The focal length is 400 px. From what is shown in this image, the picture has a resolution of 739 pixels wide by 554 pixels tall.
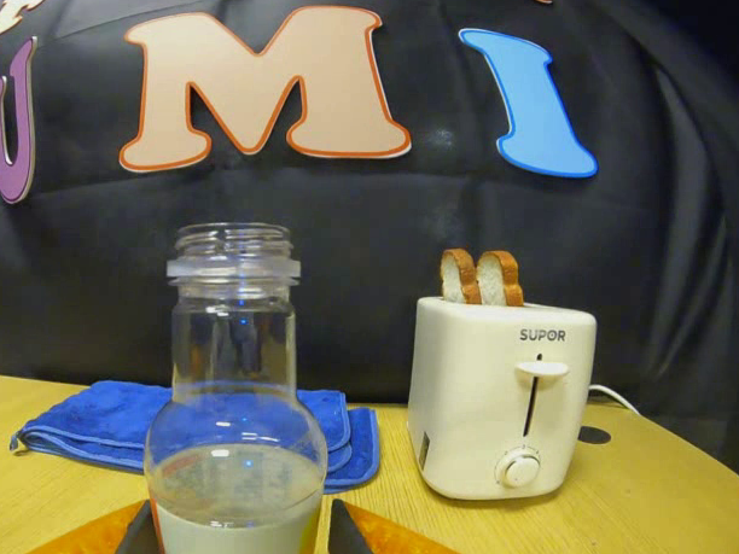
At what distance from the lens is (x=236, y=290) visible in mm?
98

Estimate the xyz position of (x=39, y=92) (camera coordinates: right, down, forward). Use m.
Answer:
(-0.513, -0.420, 0.419)

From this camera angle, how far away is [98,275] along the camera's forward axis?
0.449m

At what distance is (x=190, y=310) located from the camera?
0.312 ft

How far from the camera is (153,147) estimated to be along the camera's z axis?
1.451 feet

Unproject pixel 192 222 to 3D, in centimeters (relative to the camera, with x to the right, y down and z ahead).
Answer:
(-21.9, -8.6, 45.3)

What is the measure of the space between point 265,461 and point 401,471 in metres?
0.267

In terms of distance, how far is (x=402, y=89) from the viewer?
462 mm

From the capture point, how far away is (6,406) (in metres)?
0.329

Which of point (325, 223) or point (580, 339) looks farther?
point (325, 223)

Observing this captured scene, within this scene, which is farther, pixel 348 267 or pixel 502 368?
pixel 348 267

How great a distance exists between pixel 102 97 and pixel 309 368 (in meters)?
0.562

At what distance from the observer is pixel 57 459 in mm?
233

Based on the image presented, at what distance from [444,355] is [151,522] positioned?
227 millimetres

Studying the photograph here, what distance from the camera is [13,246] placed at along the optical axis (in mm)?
431

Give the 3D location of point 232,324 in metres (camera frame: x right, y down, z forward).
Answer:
(-0.036, 0.014, 0.095)

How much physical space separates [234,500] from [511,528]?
240mm

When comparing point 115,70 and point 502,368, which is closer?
point 502,368

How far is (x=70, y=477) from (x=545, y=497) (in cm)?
41.4

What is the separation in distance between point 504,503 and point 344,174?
1.389ft

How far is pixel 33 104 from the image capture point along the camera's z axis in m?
0.415
